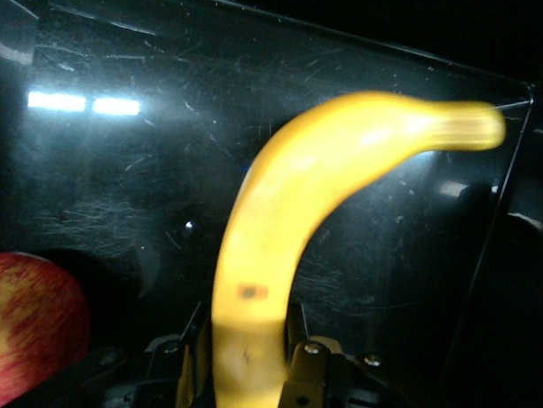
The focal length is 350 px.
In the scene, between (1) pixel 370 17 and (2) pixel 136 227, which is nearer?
(1) pixel 370 17

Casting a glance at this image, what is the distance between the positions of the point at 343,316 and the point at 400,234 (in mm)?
53

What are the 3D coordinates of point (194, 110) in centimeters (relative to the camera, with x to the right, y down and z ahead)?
(-3.7, -4.5, 16.5)

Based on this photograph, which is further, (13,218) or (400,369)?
(13,218)

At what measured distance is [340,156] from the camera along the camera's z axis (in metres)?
0.13

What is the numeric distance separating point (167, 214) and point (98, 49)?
0.08 m

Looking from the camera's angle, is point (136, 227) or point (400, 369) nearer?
point (400, 369)

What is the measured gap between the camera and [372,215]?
176 millimetres

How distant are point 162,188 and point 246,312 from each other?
0.245ft

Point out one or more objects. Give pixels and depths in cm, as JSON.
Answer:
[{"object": "apple", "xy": [25, 326], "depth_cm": 12.4}, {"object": "scratched box floor", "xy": [118, 185], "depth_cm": 16.8}, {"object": "banana", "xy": [287, 211], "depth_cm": 13.2}]

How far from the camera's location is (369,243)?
178 millimetres

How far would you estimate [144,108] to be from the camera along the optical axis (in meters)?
0.16

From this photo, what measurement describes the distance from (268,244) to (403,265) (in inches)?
3.41

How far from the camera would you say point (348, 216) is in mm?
175

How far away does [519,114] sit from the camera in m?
0.17

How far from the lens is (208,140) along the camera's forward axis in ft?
0.55

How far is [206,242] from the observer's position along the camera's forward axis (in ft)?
0.57

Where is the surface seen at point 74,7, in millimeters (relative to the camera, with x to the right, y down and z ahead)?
(-90, -90, 157)
